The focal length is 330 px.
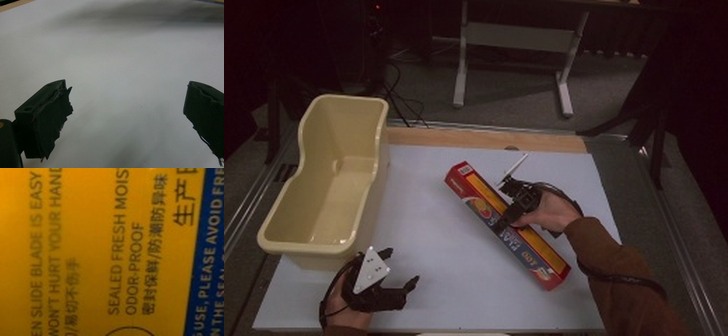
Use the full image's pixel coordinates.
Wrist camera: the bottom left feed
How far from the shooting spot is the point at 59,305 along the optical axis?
0.067m

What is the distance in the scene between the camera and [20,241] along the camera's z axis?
63mm

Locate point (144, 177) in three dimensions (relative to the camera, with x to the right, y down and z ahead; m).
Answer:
(0.006, -0.014, 0.064)

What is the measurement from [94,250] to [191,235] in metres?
0.019

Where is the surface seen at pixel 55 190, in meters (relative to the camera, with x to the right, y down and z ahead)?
(-0.011, -0.012, 0.061)

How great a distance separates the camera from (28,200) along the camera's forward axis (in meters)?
0.061

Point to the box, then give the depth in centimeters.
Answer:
(112, 249), 6.6 centimeters

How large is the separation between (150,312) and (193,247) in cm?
1.6

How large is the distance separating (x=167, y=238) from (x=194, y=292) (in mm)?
13

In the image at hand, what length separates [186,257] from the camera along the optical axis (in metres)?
0.069

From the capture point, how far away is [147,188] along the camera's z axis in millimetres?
64

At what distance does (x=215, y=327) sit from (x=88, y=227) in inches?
1.37

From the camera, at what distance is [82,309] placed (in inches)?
2.69

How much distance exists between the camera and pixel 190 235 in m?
0.068

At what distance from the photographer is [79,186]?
62 mm
